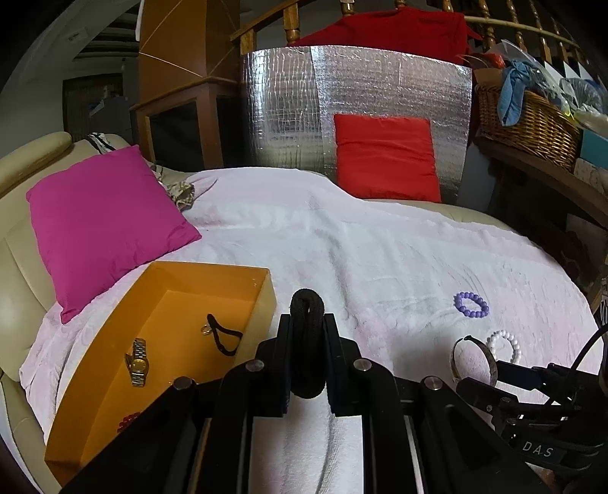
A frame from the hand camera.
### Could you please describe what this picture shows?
A black gripper is over a white-covered surface with an open orange box, a few bracelets and some bright cushions, in front of a shiny silver panel.

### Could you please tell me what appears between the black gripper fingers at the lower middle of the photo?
A dark, elongated object with rounded ends appears between the fingers, though it is hard to say exactly what it is.

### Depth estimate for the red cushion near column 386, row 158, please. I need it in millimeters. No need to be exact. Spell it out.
seven hundred fifty-three millimetres

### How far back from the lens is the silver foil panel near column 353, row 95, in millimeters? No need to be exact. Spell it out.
seven hundred sixty-nine millimetres

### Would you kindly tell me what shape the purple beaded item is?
It is ring-shaped, like a small loop of round beads.

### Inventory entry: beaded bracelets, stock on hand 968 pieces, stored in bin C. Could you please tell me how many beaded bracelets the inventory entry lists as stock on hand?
The entry lists 968 pieces.

